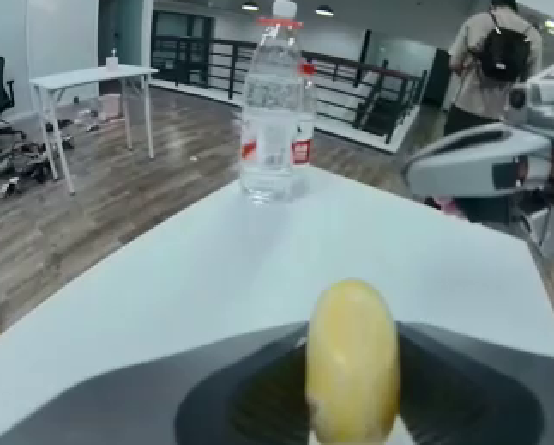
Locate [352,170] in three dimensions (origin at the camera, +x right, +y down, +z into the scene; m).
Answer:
(0.717, -0.499, 2.370)

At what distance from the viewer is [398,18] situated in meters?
3.85

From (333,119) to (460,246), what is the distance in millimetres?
3514

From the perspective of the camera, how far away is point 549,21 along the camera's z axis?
1218 millimetres

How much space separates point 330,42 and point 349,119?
7.886 ft

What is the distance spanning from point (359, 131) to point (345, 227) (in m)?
3.27

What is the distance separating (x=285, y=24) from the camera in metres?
0.29

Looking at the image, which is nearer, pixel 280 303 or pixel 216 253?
pixel 280 303

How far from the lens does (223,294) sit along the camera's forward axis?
29.2 centimetres

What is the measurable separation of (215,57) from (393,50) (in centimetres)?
381.4

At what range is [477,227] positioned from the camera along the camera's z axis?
412 mm

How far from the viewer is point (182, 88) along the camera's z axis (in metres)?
4.33

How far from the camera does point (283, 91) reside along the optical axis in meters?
0.33

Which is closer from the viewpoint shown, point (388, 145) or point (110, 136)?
point (110, 136)

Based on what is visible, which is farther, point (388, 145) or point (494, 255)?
point (388, 145)

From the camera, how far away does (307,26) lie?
174.75 inches

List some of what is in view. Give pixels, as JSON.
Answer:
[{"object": "soap", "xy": [355, 359]}]

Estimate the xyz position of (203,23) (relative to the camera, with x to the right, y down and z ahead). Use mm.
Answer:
(-1671, -3850, 4364)
